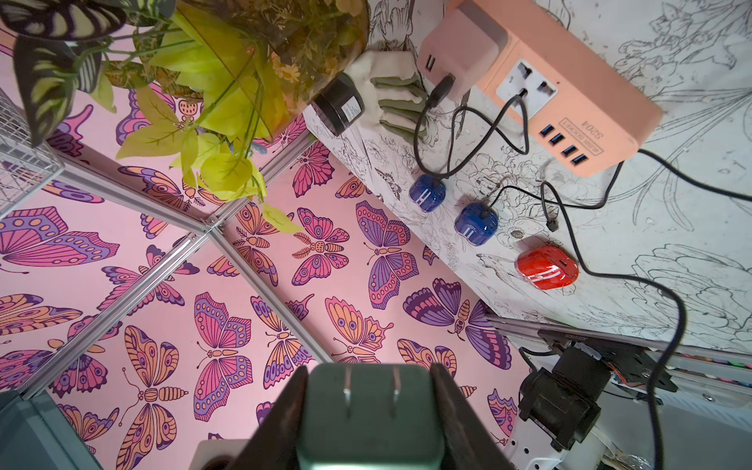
The red electric shaver lies to the gripper's right.
The alignment correction needed for the orange power strip in the gripper frame is 134mm to the right and 79mm up.
Along the tool axis, the red electric shaver sits beyond the tool tip by 212mm.
